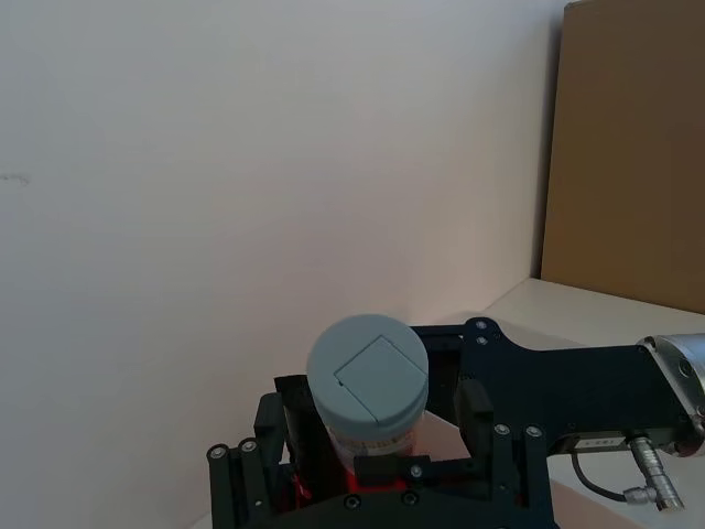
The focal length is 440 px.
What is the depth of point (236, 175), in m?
0.389
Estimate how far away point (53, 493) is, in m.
0.327
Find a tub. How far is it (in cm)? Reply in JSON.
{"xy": [366, 380], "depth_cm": 17.0}
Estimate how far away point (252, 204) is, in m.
0.407
